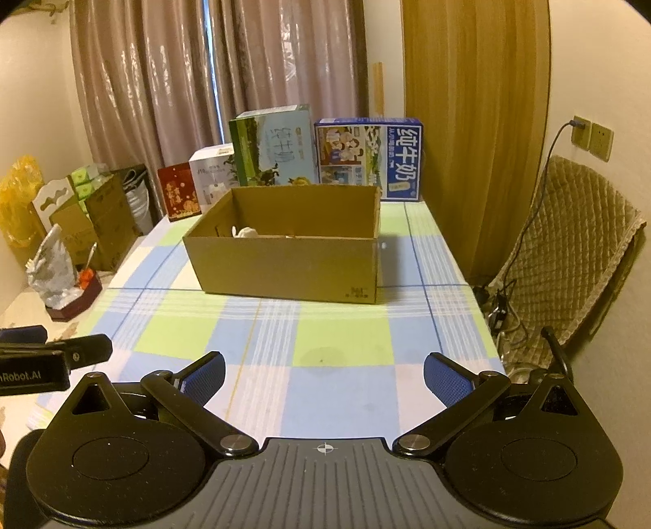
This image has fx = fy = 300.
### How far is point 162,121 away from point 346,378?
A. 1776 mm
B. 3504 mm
A.

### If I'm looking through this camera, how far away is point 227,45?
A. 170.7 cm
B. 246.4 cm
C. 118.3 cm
C.

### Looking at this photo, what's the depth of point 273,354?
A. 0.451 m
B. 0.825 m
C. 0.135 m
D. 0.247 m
A.

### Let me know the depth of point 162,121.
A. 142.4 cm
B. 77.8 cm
A.

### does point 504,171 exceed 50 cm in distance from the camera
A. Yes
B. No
A.

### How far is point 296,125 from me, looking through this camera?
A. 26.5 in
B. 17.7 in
A.

